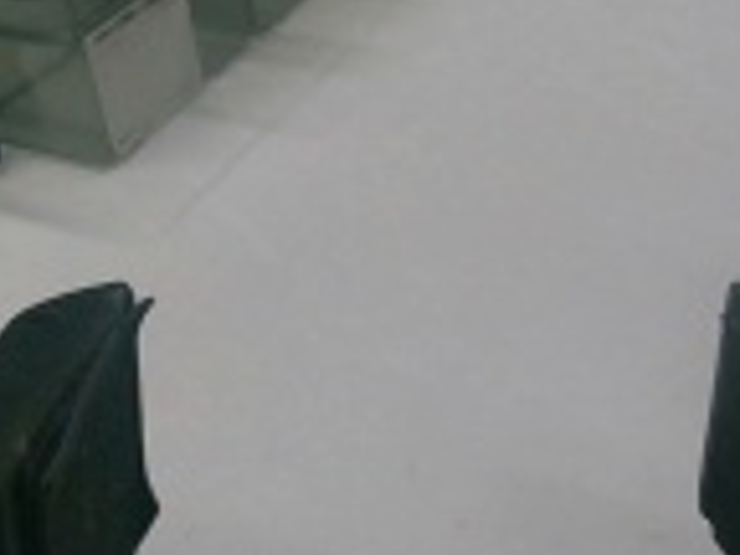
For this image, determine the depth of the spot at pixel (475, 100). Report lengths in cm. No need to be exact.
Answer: About 26 cm
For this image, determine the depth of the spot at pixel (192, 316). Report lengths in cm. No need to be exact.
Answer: About 21 cm
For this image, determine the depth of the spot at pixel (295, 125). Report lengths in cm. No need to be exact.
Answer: About 26 cm
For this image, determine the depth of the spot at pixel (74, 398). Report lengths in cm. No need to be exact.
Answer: About 8 cm
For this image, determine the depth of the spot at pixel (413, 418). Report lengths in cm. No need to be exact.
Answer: About 18 cm
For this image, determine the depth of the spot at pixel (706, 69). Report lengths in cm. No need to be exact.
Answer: About 26 cm
